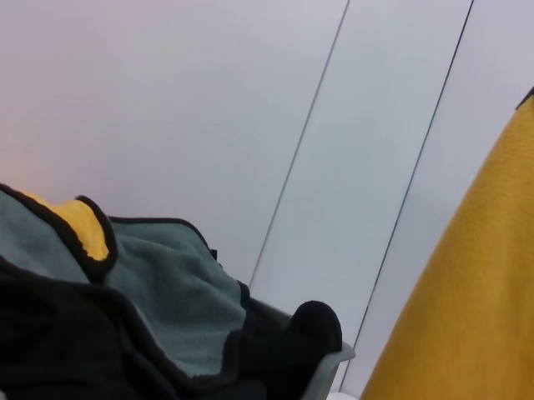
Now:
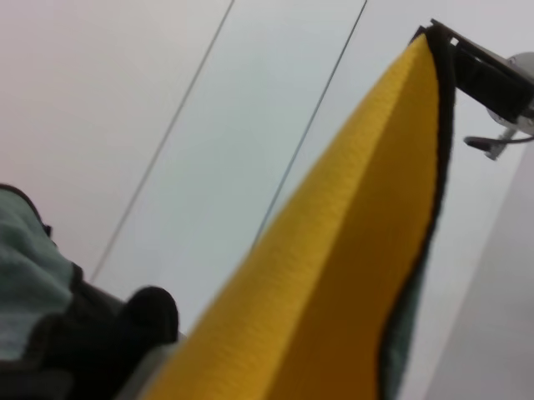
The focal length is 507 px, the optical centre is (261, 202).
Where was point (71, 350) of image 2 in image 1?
[257, 363]
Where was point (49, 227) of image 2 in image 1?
[215, 251]
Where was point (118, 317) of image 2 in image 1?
[286, 330]
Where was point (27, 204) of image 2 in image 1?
[195, 233]
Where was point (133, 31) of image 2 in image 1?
[259, 60]
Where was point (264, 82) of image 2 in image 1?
[384, 79]
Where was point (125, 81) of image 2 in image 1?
[257, 106]
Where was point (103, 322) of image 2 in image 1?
[278, 337]
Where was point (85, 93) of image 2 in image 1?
[225, 124]
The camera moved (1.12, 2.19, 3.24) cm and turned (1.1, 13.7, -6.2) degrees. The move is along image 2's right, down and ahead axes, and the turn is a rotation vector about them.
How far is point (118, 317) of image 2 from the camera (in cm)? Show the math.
Same point in image 1: (286, 330)
Lens distortion: small
With the camera's turn undone = (286, 330) rotated by (-1.1, -13.7, 6.2) degrees = (149, 338)
Disparity in x = 149 - 118 = 31 px
Pixels from centre = 149 - 261 = -112 px
Depth = (focal length × move right - pixels from centre × move ahead) / disparity = (507 × 1.12 - (-112) × 3.24) / 31 = (567.84 - (-362.88)) / 31 = 930.72 / 31 = 30.0 cm
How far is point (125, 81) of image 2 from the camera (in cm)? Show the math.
Same point in image 1: (257, 106)
Lens distortion: small
With the camera's turn undone = (257, 106) rotated by (-1.1, -13.7, 6.2) degrees = (144, 107)
Disparity in y = 107 - 81 = 26 px
Pixels from centre = 107 - 202 = -95 px
Depth = (focal length × move down - pixels from centre × move ahead) / disparity = (507 × 2.19 - (-95) × 3.24) / 26 = (1110.33 - (-307.8)) / 26 = 1418.13 / 26 = 54.5 cm
